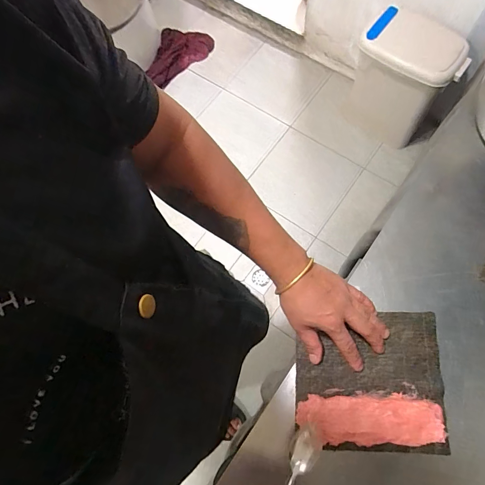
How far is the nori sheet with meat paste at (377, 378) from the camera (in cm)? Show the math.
Edge pixels: (295, 383), (443, 383)
True size ≈ 20.4 cm
Size in the image = 443 - 295 = 148 px
Focal length ≈ 340 px
Distance = focal length × true size / size in the image = 340 × 20.4 / 148 = 46.9 cm
